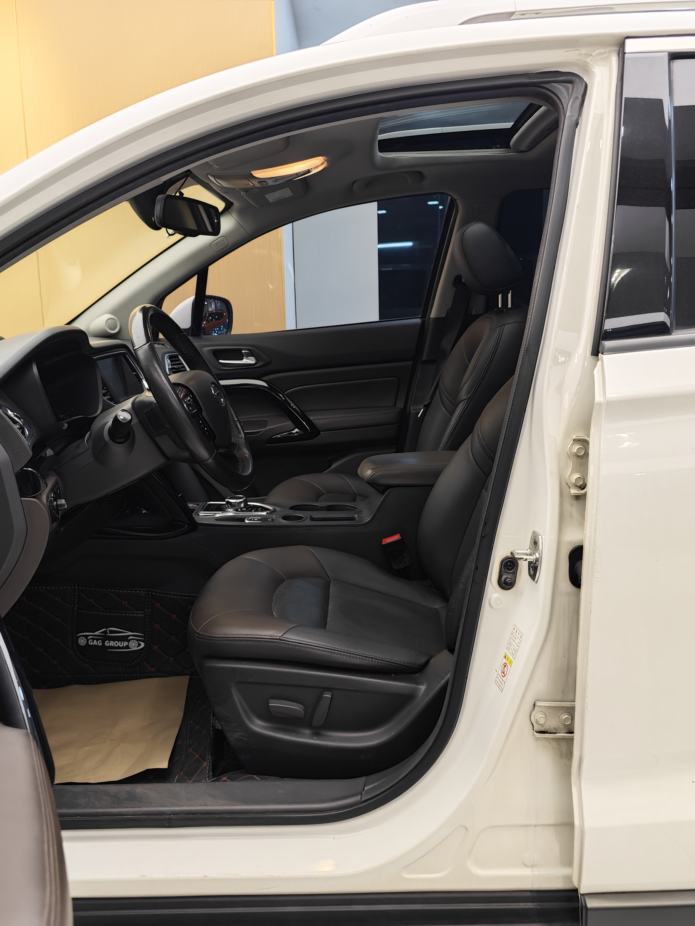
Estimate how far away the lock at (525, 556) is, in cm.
111.8
